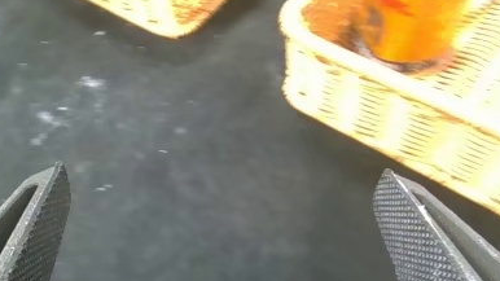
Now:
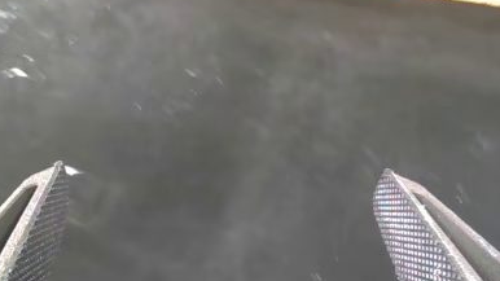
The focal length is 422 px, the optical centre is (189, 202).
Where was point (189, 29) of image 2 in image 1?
[254, 226]
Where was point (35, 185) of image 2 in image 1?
on the gripper
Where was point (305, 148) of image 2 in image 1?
out of view
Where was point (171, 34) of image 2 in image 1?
[227, 225]
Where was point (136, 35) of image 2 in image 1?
[182, 209]
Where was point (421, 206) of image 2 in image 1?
on the gripper
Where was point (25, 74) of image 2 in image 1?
hidden
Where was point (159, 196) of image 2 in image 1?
out of view
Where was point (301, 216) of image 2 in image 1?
out of view
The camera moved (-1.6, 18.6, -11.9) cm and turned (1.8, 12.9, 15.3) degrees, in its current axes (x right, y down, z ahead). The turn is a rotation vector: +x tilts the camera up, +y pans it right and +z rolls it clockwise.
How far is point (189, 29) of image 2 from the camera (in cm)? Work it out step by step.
Same point in image 1: (254, 226)
Lens distortion: small
With the camera's turn undone = (254, 226) rotated by (-1.8, -12.9, -15.3) degrees = (165, 234)
Shift in y = 234 − 29 = 205 px
Pixels from centre = 234 − 202 = 32 px
Depth = (focal length × move down − pixels from centre × move ahead) ÷ shift = (422 × 18.6 − 32 × (-11.9)) ÷ 205 = (7849.2 − (-380.8)) ÷ 205 = 8230 ÷ 205 = 40.1 cm
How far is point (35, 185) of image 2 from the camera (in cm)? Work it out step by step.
Same point in image 1: it moves with the camera, so can't triangulate
Estimated depth ≈ 11.8 cm
